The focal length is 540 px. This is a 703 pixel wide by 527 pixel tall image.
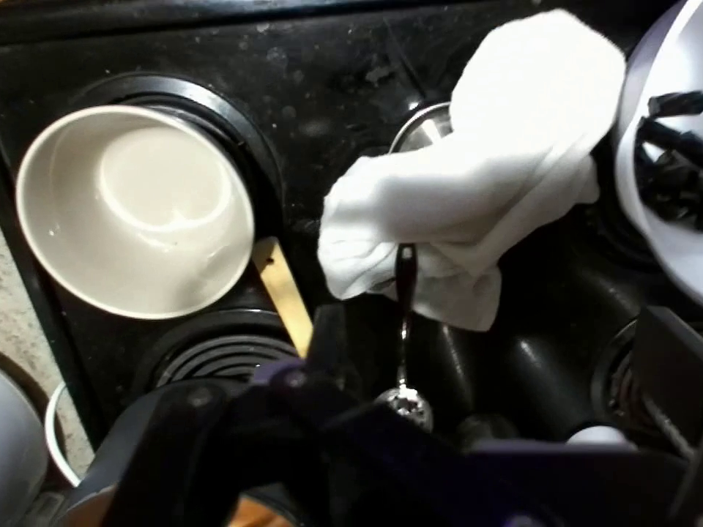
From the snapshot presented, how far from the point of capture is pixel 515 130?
0.378 meters

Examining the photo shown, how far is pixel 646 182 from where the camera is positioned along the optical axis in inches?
16.82

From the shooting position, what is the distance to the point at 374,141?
17.93 inches

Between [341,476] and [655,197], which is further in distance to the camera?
[655,197]

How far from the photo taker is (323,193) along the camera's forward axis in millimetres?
473

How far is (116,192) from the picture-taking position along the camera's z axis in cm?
45.8

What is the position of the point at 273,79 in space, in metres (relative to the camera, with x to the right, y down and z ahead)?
(-0.062, -0.148, 0.437)

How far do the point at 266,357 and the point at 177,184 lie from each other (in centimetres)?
17.9

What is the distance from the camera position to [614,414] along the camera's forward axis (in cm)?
55.5

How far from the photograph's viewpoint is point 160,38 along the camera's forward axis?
42.3cm

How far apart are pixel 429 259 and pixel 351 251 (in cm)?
6.5

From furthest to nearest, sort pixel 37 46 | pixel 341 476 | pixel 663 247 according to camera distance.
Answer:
pixel 37 46
pixel 663 247
pixel 341 476

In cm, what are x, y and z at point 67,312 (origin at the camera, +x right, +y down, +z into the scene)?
(-26.1, 4.6, 51.4)

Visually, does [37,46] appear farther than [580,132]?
Yes

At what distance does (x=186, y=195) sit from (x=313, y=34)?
16.7cm

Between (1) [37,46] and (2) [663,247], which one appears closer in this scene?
(2) [663,247]

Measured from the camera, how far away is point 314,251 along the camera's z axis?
492mm

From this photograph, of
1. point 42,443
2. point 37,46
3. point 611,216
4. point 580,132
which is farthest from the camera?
point 42,443

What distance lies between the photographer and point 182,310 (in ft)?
1.337

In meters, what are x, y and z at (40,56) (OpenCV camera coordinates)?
(-0.236, -0.158, 0.427)

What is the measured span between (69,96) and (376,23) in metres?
0.248

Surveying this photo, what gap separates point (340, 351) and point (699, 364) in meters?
0.086

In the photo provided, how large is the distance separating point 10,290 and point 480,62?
1.567 feet
